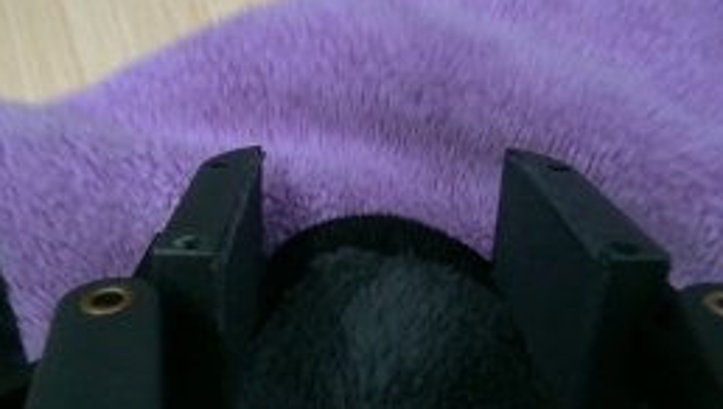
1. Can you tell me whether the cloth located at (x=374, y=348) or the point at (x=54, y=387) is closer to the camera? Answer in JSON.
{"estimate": "point at (x=54, y=387)"}
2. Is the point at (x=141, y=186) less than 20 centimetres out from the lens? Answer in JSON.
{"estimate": true}
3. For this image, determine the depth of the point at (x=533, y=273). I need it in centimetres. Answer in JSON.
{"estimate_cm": 8.4}
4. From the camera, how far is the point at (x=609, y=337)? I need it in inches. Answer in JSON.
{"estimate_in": 2.8}
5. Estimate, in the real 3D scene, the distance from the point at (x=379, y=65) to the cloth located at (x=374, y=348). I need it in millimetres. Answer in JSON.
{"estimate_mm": 52}
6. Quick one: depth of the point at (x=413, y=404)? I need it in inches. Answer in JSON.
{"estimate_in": 3.3}
